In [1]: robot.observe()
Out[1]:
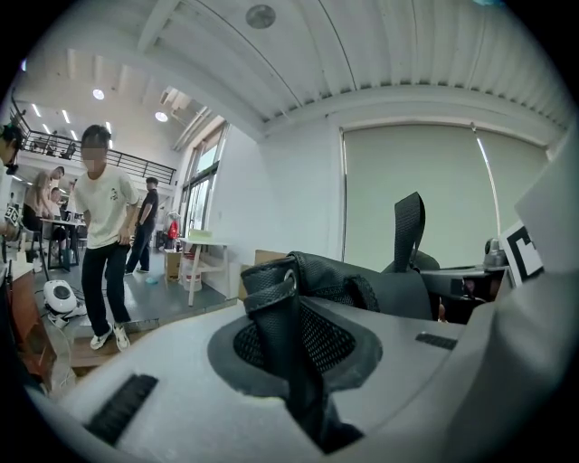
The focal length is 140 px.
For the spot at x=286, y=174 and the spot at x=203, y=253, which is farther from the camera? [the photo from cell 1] the spot at x=203, y=253
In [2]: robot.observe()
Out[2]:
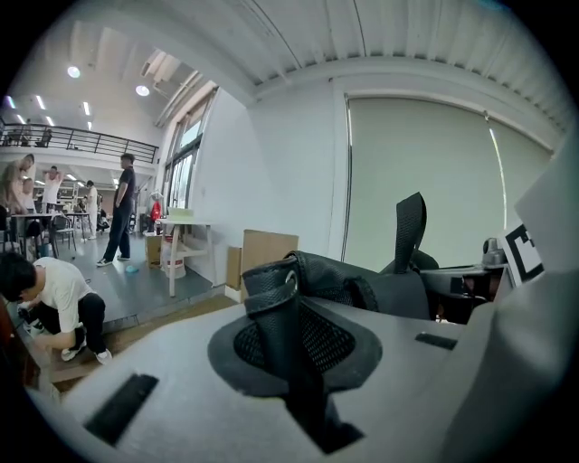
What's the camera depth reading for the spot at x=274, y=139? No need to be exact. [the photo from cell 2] 1.3 m
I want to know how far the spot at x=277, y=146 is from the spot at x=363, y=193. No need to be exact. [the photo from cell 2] 1.0 m
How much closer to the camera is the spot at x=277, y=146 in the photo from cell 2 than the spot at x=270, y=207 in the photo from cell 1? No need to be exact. 0.4 m
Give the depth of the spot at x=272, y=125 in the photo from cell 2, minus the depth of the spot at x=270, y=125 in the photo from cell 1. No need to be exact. -0.4 m
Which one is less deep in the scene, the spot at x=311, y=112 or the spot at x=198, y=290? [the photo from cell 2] the spot at x=311, y=112
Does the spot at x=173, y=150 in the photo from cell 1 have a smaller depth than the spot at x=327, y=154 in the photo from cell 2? no
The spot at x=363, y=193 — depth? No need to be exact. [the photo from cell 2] 1.1 m
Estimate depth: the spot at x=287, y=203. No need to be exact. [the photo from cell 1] 1.5 m
